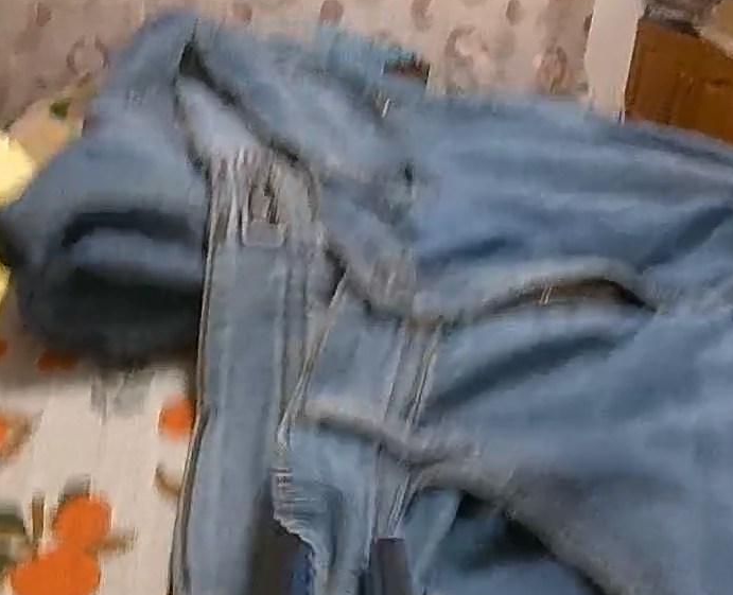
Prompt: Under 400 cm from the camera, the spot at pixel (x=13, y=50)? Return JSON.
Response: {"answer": true}

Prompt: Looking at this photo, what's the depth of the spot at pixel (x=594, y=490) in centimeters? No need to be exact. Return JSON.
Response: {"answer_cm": 17}

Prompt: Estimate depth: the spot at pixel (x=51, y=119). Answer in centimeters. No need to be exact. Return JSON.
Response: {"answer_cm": 105}

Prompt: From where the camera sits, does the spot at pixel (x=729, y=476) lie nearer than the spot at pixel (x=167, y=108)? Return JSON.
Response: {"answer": true}

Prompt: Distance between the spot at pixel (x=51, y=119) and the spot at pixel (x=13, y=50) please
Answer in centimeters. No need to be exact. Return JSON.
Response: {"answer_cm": 96}

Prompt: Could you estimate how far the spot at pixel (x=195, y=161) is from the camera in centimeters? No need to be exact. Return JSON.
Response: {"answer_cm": 27}

